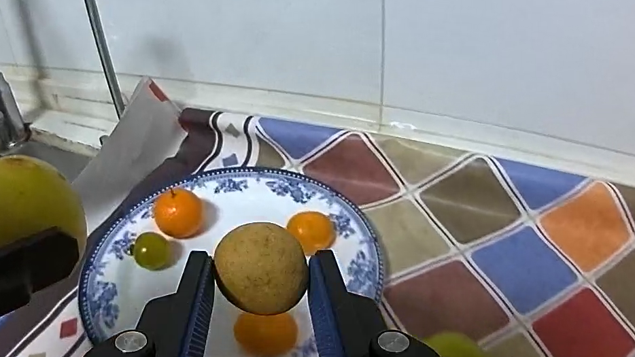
When passing the large green fruit at (18, 196) over to the orange at (177, 211), does the object travel leftward in the photo?
no
With pixel x increasing to the right, is the sink tap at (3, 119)'s x-coordinate minus the image centre's x negative or positive?
negative
Would shifting the sink tap to the left, in the camera's view, reduce its clearance from the orange at (177, 211)?
no
Sorting by position in the frame with the highest in the image listed first, which of the orange at (177, 211) or the sink tap comes first?
the sink tap
